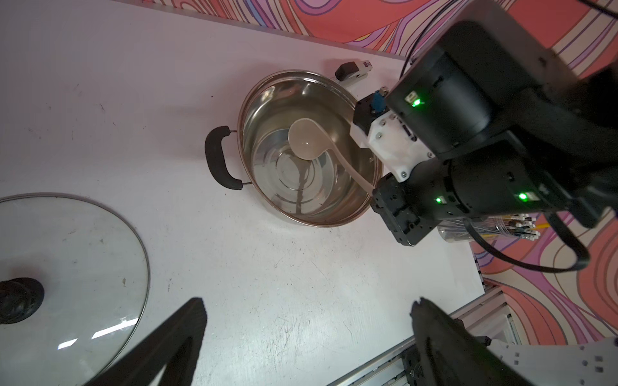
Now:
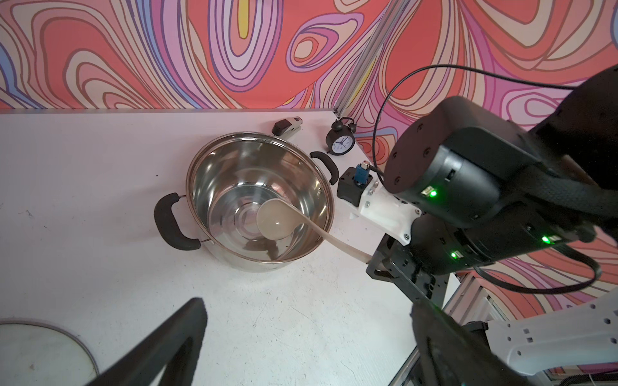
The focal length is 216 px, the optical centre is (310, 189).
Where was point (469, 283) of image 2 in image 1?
[494, 295]
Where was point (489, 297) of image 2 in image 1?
[509, 315]
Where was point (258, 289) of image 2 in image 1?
[285, 235]
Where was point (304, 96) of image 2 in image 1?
[383, 35]
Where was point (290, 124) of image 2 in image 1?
[357, 70]
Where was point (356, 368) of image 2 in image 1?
[355, 331]
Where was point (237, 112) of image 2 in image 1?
[301, 40]
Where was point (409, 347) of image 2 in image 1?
[407, 332]
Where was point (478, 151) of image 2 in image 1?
moved
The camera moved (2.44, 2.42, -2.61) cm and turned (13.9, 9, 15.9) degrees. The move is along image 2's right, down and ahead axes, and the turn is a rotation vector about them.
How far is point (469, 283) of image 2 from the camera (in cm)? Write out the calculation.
In image 1: (494, 295)
Lens distortion: small, but non-square pixels can throw off triangulation
Depth: about 63.8 cm
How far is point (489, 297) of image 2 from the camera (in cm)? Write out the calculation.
In image 1: (509, 315)
Lens distortion: small, but non-square pixels can throw off triangulation
Depth: about 64.0 cm
